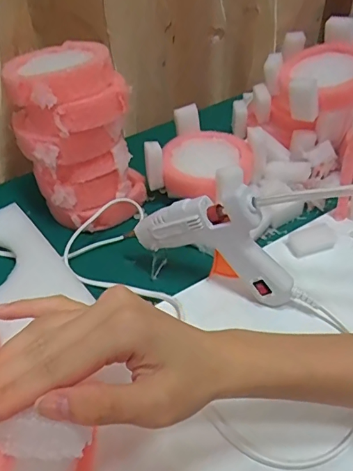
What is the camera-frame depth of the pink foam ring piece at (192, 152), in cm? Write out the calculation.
Opposite edges: (144, 152), (252, 152)
Real size across the line of sight ≈ 12.0 cm
Apparent size = 252 - 144 = 108 px
Focal length ≈ 470 px
Distance from the camera = focal length * real size / apparent size = 470 * 12.0 / 108 = 52.2 cm
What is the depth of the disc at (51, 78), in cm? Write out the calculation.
Opposite edges: (5, 89), (111, 58)
Real size across the line of sight ≈ 10.3 cm
Apparent size = sqrt((111 - 5)^2 + (89 - 58)^2) = 110 px
Distance from the camera = focal length * real size / apparent size = 470 * 10.3 / 110 = 44.0 cm
